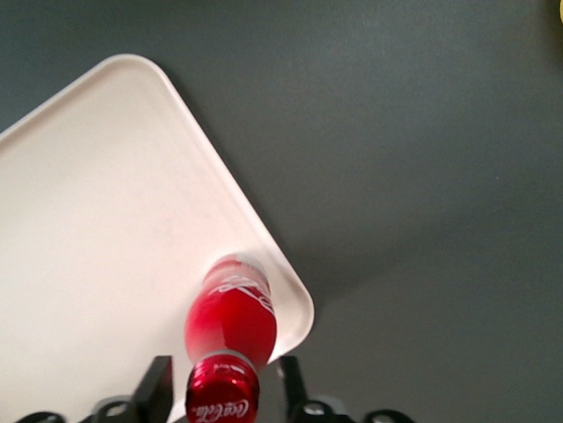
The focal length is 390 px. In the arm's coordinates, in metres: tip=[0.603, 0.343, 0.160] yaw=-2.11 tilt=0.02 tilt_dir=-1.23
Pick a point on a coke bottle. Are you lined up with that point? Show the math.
Coke bottle: at (230, 328)
Going straight down, the gripper lands at: (220, 376)
Gap right in the picture ≈ 0.003 m
Gap up in the picture ≈ 0.010 m
Picture right, in the arm's axes = (cos(yaw), sin(yaw)) = (cos(-2.11), sin(-2.11)) = (-0.513, -0.858)
Picture up, in the arm's axes = (-sin(yaw), cos(yaw)) = (0.858, -0.513)
Move = gap right × picture right + gap up × picture up = 0.003 × (-0.513, -0.858) + 0.010 × (0.858, -0.513) = (0.007, -0.008) m
Target = tip + move = (0.603, 0.343) + (0.007, -0.008) = (0.610, 0.335) m
Length of the move = √(0.007² + (-0.008)²) = 0.011 m
Lined up (within 0.02 m)? 0.011 < 0.02, so yes
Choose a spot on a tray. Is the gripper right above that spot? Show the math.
Tray: at (71, 239)
Going straight down, the gripper lands at: (220, 376)
Gap right in the picture ≈ -0.128 m
Gap up in the picture ≈ 0.040 m
Picture right, in the arm's axes = (cos(yaw), sin(yaw)) = (cos(-2.11), sin(-2.11)) = (-0.513, -0.858)
Picture up, in the arm's axes = (-sin(yaw), cos(yaw)) = (0.858, -0.513)
Move = gap right × picture right + gap up × picture up = -0.128 × (-0.513, -0.858) + 0.040 × (0.858, -0.513) = (0.100, 0.089) m
Target = tip + move = (0.603, 0.343) + (0.100, 0.089) = (0.703, 0.432) m
Length of the move = √(0.100² + 0.089²) = 0.134 m
Lined up (within 0.02 m)? 0.134 ≥ 0.02, so no
